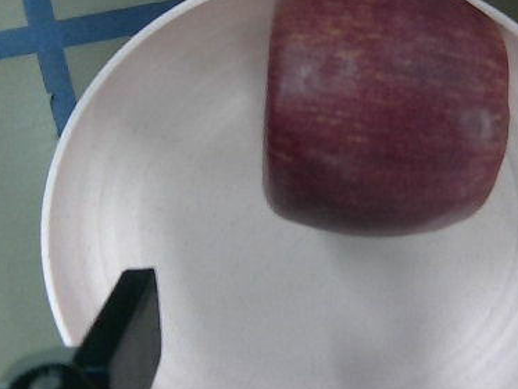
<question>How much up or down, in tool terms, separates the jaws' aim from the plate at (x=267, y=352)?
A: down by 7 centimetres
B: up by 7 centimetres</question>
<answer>A: down by 7 centimetres</answer>
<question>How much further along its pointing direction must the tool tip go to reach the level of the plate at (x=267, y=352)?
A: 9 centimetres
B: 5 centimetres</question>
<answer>A: 9 centimetres</answer>
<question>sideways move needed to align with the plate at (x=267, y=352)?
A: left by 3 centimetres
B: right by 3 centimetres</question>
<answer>A: left by 3 centimetres</answer>
